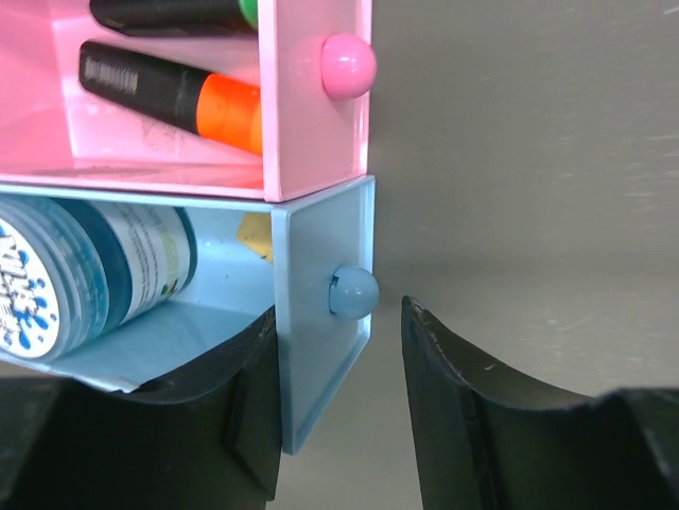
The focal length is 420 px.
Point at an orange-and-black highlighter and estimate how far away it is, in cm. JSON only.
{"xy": [180, 96], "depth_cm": 16.9}
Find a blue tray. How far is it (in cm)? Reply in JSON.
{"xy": [318, 277], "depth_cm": 12.7}
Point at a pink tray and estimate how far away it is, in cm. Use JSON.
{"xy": [309, 128], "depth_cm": 11.7}
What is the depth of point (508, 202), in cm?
15.3
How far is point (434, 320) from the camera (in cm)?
12.0
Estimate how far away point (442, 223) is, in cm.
16.3
